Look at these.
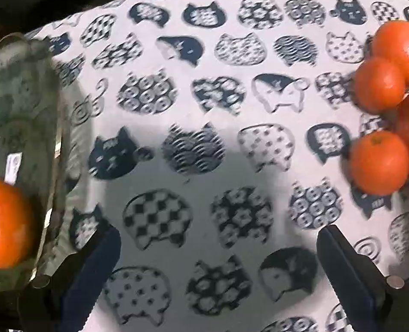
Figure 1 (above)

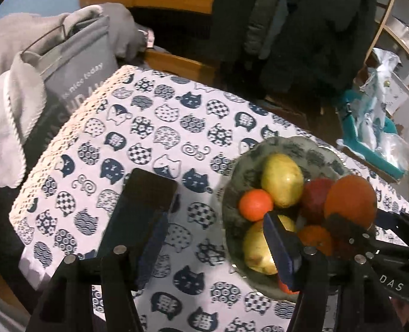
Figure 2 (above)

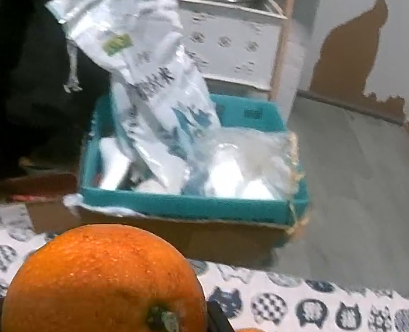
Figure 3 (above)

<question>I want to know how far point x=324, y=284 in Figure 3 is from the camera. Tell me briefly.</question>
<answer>I'd estimate 40.2 centimeters.</answer>
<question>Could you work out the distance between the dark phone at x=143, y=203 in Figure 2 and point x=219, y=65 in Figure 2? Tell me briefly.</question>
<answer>Around 59.4 centimeters, point to point.</answer>
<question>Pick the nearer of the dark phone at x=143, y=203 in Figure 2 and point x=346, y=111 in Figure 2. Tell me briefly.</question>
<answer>The dark phone at x=143, y=203 in Figure 2 is closer.</answer>
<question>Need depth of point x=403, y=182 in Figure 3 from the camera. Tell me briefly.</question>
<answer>132.5 centimeters or so.</answer>
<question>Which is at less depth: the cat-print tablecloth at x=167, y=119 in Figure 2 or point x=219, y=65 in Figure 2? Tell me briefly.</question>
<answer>Should be the cat-print tablecloth at x=167, y=119 in Figure 2.</answer>
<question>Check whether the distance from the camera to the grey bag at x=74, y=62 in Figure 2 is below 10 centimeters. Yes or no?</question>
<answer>no</answer>
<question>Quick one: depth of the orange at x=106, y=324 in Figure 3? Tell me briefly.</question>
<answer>I'd say 7.6 centimeters.</answer>
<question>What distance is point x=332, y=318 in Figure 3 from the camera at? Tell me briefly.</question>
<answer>Roughly 36.9 centimeters from the viewpoint.</answer>
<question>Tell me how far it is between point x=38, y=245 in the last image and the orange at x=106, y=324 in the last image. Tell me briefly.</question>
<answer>About 32.4 centimeters apart.</answer>
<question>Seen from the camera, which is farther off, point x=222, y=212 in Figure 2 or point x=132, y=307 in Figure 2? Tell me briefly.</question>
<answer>Point x=222, y=212 in Figure 2 is deeper.</answer>
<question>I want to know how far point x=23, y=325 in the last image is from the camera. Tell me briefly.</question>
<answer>Estimated at 7.5 centimeters.</answer>
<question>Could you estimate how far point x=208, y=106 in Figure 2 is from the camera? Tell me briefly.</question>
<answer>Maybe 31.3 centimeters.</answer>
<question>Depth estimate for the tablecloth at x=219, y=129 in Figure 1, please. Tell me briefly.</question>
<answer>About 17.6 centimeters from the camera.</answer>
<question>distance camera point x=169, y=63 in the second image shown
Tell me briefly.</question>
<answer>Looks like 67.3 centimeters.</answer>
